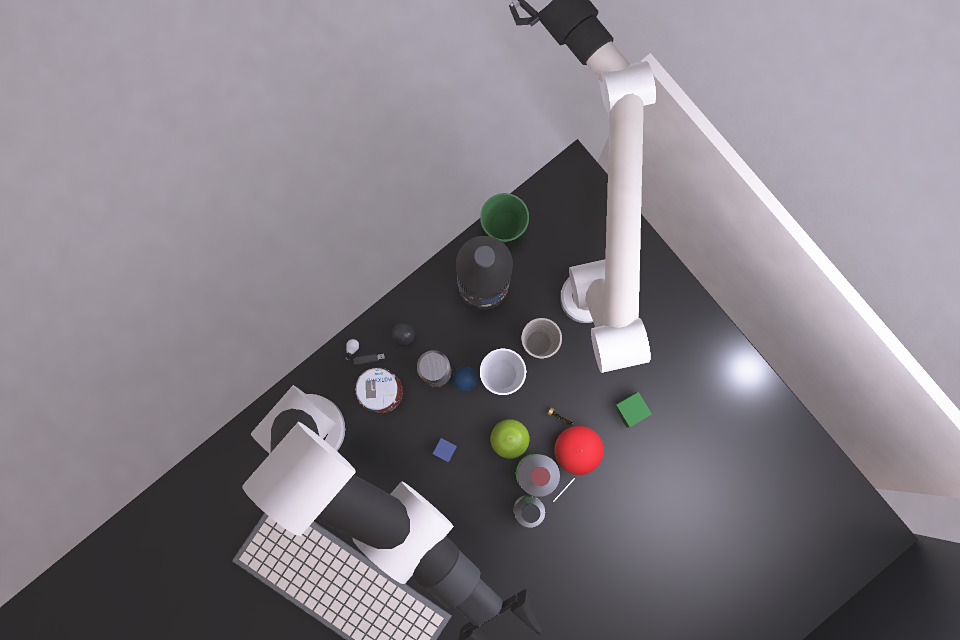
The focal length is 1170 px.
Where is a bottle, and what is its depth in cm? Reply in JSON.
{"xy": [483, 272], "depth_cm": 174.2}
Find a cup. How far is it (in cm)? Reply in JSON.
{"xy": [504, 217], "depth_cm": 202.9}
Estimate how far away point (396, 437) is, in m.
1.99
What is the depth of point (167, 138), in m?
2.79
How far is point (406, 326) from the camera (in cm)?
197.7
